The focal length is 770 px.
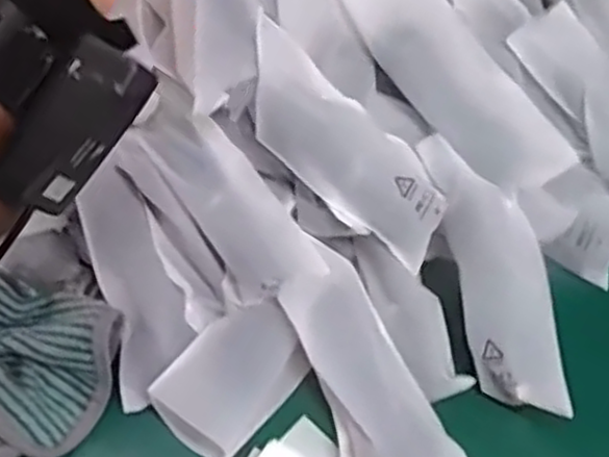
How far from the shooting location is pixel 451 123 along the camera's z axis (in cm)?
42.2

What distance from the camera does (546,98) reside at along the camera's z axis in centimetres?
44.8

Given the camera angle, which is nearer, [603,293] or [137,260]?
[137,260]

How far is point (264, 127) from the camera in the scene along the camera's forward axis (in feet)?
1.282

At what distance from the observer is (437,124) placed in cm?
42.3

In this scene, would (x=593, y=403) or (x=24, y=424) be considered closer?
(x=24, y=424)

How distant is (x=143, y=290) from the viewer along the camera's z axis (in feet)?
1.347

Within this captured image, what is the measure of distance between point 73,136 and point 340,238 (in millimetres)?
186

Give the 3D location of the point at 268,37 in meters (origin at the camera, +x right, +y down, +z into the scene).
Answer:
(-0.018, -0.094, 0.379)

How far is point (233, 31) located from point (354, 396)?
19.3 cm

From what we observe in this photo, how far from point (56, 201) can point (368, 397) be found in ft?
0.609

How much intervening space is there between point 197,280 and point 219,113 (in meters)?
0.091

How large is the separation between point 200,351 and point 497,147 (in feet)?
0.641

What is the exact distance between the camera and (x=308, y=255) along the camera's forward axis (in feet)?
1.333

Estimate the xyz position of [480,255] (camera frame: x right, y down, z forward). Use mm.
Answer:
(92, 14, 406)

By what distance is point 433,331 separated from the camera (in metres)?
0.413

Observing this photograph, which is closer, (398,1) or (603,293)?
(398,1)

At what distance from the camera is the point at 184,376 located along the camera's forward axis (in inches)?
15.31

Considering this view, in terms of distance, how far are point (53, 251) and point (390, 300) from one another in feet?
0.623

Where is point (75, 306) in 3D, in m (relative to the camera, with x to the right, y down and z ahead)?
(-0.122, 0.041, 0.407)

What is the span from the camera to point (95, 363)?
389 millimetres
